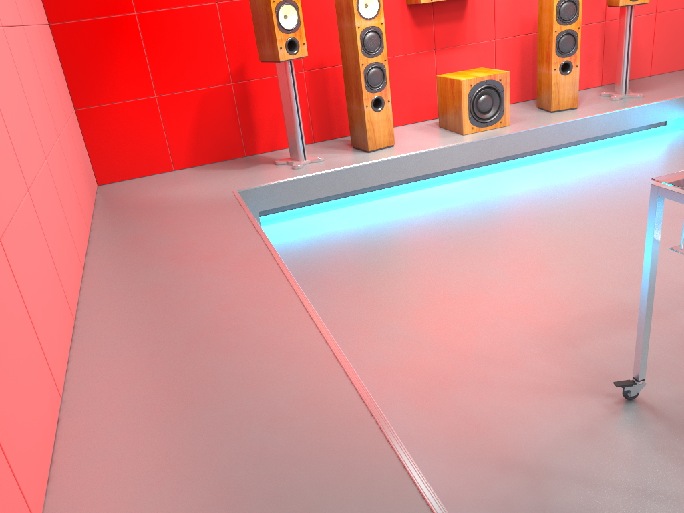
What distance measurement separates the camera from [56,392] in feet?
5.47

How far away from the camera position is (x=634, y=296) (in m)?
2.32

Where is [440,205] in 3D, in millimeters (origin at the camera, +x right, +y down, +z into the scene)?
(583, -303, 3507)

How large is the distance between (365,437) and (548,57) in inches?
140

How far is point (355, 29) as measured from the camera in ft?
11.6

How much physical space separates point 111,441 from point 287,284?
0.88m

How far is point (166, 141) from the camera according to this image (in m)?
3.94

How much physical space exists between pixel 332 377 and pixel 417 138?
269cm

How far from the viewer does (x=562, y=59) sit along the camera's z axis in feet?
13.4

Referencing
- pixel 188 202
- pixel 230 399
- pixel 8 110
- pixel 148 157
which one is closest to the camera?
pixel 230 399

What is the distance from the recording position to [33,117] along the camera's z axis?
232cm

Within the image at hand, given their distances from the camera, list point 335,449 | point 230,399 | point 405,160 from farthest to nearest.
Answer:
point 405,160 → point 230,399 → point 335,449

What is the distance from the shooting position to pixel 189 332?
6.47 feet

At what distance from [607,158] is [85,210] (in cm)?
324

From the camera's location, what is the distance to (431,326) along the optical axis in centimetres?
229

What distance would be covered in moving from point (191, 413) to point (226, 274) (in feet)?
2.85

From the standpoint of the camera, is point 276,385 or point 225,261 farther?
point 225,261

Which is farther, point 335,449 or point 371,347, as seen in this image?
point 371,347

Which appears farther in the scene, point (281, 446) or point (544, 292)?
point (544, 292)

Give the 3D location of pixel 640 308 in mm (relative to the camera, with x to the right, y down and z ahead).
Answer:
(837, 145, 1663)

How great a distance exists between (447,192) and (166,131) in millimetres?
1880

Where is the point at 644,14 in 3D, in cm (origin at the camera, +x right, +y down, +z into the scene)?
(244, -196, 479)

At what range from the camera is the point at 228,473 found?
1.36 m
